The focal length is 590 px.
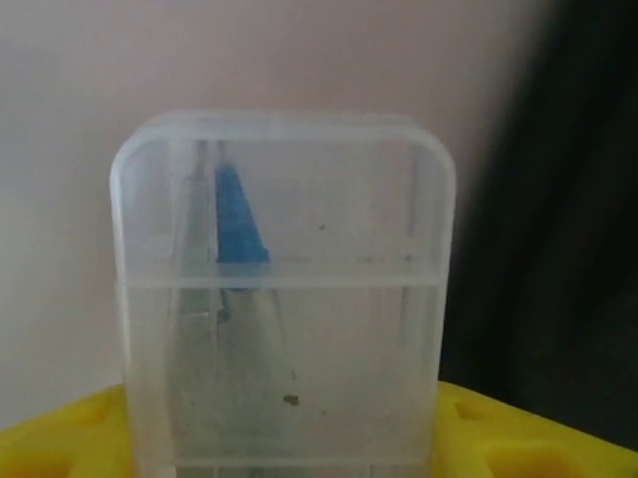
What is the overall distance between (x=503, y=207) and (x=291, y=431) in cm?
15.4

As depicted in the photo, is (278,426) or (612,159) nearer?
(278,426)

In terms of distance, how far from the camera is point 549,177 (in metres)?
0.20

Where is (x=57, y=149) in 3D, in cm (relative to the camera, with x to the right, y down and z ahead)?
(-6.7, -2.3, 14.3)

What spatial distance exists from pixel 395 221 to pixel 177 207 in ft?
0.10

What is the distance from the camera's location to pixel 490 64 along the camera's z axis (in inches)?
8.13

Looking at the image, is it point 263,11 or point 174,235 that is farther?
point 263,11

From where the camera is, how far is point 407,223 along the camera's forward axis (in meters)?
0.08

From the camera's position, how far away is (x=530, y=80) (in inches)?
8.48

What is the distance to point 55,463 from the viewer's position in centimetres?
7.1

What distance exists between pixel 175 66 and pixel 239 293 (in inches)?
3.83

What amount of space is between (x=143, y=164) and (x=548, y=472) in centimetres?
6.3

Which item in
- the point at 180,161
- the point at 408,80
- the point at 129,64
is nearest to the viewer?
the point at 180,161

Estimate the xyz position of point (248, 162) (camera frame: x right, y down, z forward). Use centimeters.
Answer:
(-0.9, -1.0, 7.5)

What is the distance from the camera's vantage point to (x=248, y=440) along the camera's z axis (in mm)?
80

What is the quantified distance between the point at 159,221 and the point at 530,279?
0.17 m

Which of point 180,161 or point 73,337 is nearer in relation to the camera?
point 180,161

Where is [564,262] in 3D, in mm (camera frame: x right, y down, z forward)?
(82, 7, 203)

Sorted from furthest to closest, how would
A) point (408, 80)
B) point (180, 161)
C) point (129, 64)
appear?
point (408, 80) → point (129, 64) → point (180, 161)

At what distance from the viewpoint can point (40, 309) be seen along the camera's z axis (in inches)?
5.90

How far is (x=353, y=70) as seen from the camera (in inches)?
7.08

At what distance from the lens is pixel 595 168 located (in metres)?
0.20

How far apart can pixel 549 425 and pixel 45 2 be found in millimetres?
137
